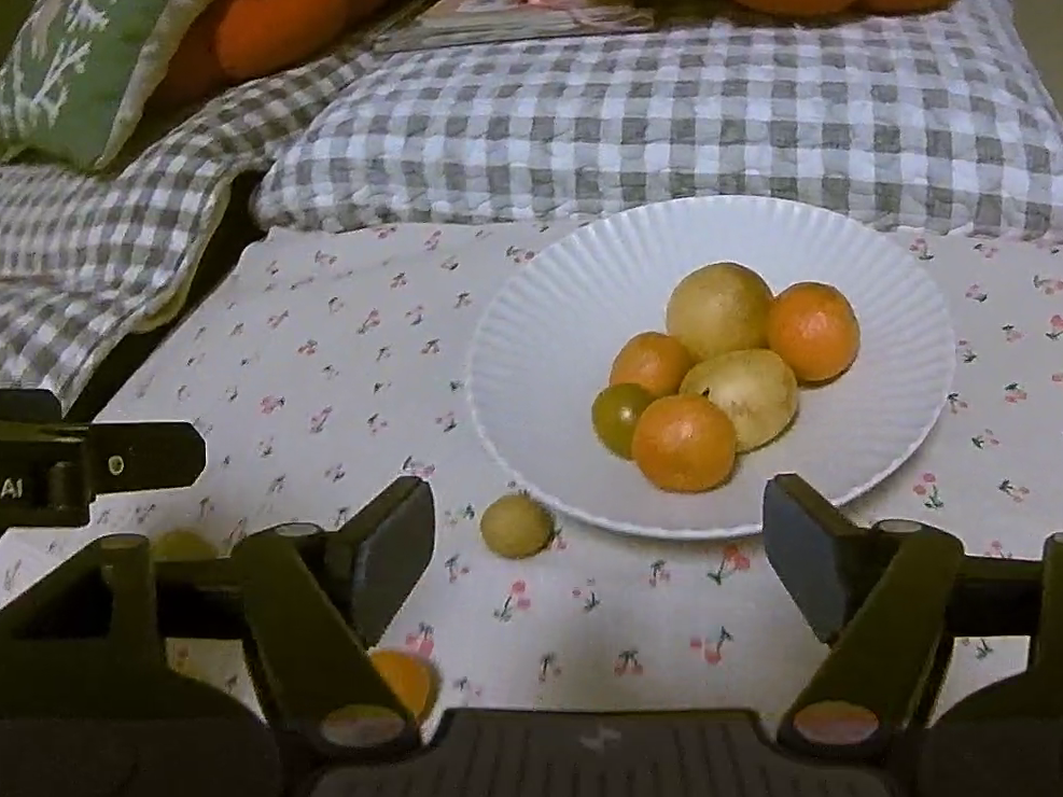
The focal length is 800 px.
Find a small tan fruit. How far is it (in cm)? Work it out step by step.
Position in the image: (516, 525)
Edge pixels: (492, 504), (540, 552)
Size in the image = √((540 − 492)² + (552 − 504)²) = 68 px
Actual size ≈ 2.8 cm
Distance = focal length × actual size / size in the image = 800 × 2.8 / 68 = 32.9 cm
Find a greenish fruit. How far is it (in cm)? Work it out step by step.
Position in the image: (621, 417)
Edge pixels: (605, 448), (630, 383)
Size in the image = √((630 − 605)² + (448 − 383)²) = 70 px
Actual size ≈ 2.9 cm
Distance = focal length × actual size / size in the image = 800 × 2.9 / 70 = 33.1 cm
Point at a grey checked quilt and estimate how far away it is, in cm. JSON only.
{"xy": [659, 135], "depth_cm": 48.5}
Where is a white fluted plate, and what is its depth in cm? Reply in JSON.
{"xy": [885, 318], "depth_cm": 35.3}
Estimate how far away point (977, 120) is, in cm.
43.4
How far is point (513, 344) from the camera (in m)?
0.38
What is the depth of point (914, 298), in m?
0.35
